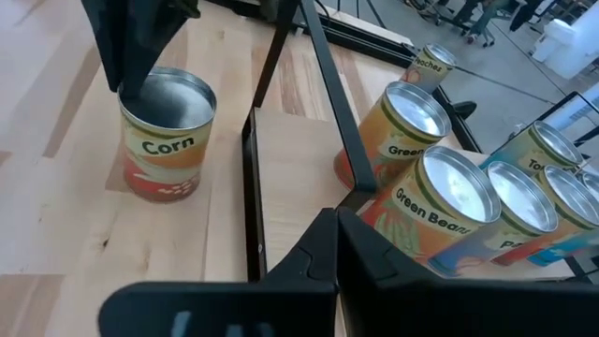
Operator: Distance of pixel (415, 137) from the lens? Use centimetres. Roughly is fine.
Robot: ~25 cm.
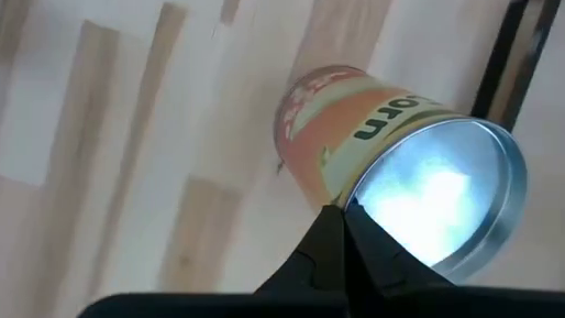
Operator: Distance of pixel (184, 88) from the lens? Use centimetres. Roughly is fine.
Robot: ~22 cm.
